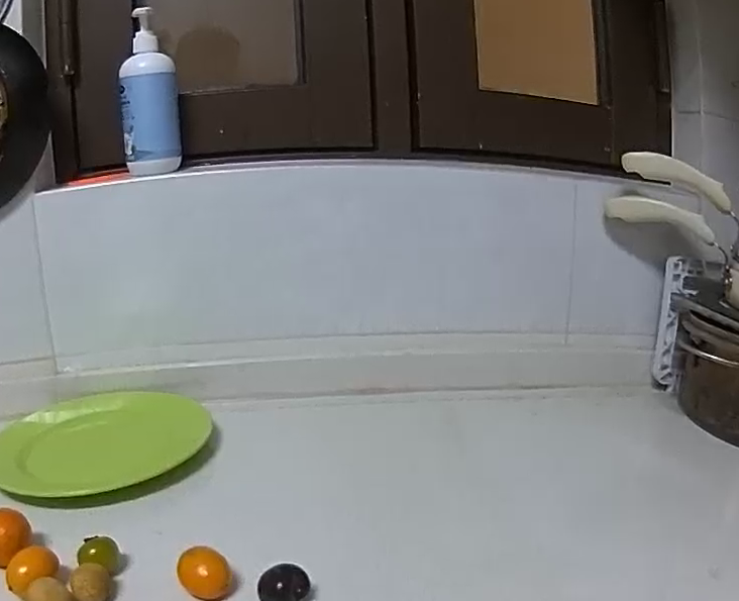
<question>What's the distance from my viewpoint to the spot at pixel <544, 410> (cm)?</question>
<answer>64.8 centimetres</answer>
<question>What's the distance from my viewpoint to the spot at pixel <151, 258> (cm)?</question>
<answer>62.6 centimetres</answer>
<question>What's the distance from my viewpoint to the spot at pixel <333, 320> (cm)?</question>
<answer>67.5 centimetres</answer>
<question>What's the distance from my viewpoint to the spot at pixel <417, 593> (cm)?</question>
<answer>34.6 centimetres</answer>
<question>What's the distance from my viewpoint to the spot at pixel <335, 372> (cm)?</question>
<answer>67.1 centimetres</answer>
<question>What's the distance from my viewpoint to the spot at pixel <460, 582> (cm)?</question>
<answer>35.8 centimetres</answer>
